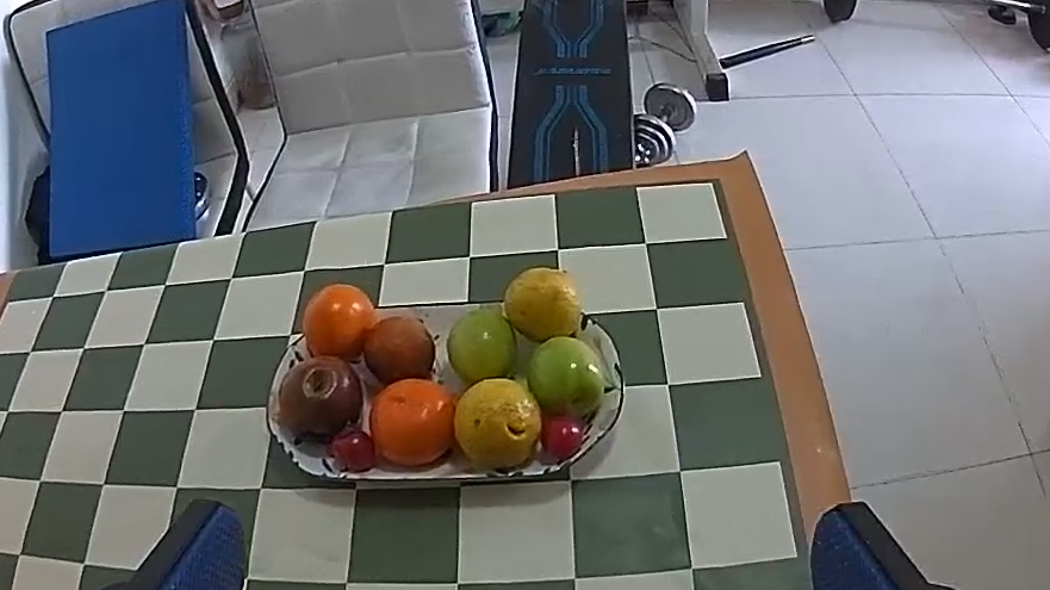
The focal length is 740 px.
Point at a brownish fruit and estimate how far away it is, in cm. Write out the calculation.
Position in the image: (401, 351)
Edge pixels: (363, 352), (434, 344)
Span in pixels = √((434 - 363)² + (352 - 344)²) = 71 px
Real span ≈ 5.3 cm
Distance = focal length × real span / span in pixels = 740 × 5.3 / 71 = 55.2 cm
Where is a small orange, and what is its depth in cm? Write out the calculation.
Position in the image: (414, 416)
Edge pixels: (412, 378), (412, 465)
Span in pixels = 465 - 378 = 87 px
Real span ≈ 6.0 cm
Distance = focal length × real span / span in pixels = 740 × 6.0 / 87 = 51.0 cm
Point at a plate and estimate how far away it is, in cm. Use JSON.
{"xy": [308, 453], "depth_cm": 52.2}
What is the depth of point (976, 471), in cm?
117.4
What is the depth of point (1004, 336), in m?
1.350
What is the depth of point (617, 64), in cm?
175.8
